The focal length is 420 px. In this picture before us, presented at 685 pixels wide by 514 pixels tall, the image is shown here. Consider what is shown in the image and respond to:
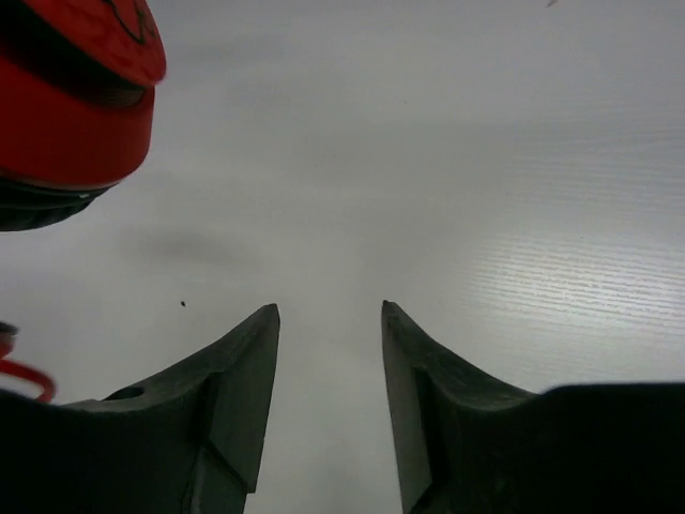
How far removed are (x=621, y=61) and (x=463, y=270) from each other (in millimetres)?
166

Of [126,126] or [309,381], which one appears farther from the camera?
[309,381]

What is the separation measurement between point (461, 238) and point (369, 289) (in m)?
0.07

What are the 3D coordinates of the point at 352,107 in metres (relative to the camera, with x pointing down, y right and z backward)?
(-0.114, 0.006, -0.317)

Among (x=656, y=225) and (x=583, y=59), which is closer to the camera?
(x=656, y=225)

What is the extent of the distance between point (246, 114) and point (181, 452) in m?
0.33

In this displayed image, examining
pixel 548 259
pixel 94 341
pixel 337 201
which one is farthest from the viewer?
pixel 94 341

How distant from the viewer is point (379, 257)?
0.27m

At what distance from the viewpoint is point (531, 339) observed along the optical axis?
231mm

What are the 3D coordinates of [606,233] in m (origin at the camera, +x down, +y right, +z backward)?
(-0.015, 0.147, -0.235)

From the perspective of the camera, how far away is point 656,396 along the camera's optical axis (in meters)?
0.03

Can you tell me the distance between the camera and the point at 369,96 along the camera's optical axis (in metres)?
0.32

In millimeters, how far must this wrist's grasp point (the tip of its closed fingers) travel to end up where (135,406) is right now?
88

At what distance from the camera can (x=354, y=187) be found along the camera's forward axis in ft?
0.97

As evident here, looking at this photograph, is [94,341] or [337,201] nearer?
[337,201]

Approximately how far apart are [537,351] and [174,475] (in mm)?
211

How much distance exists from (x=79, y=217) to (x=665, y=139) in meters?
0.44

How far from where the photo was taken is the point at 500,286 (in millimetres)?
245

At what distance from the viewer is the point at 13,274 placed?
1.244 feet

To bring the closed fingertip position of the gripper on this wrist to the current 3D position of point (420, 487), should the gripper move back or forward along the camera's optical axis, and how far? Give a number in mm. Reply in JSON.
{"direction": "back", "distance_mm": 64}

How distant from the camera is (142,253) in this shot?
33.9 cm

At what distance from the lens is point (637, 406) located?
32 millimetres

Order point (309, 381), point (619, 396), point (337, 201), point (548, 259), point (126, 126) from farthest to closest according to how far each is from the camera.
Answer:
point (337, 201)
point (309, 381)
point (548, 259)
point (126, 126)
point (619, 396)

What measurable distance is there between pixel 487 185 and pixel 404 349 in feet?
0.62

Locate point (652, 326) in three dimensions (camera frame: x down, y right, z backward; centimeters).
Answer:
(3.4, 15.8, -21.5)

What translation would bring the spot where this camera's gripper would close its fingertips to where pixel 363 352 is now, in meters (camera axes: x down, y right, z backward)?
(0.037, 0.017, -0.109)

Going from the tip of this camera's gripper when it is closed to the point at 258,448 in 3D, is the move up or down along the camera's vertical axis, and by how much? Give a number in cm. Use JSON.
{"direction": "down", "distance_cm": 3.4}
